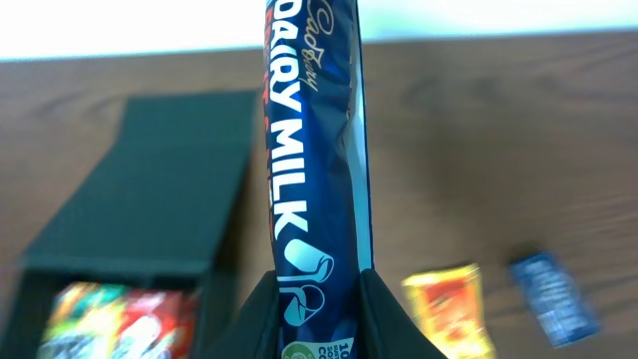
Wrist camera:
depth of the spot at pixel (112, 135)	44.9 cm
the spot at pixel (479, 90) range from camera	39.7 cm
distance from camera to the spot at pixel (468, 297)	30.4 cm
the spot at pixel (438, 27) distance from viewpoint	43.8 cm
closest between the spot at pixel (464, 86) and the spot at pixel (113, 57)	the spot at pixel (464, 86)
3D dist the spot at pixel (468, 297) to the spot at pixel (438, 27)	34.6 cm
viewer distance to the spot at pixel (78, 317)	33.9 cm
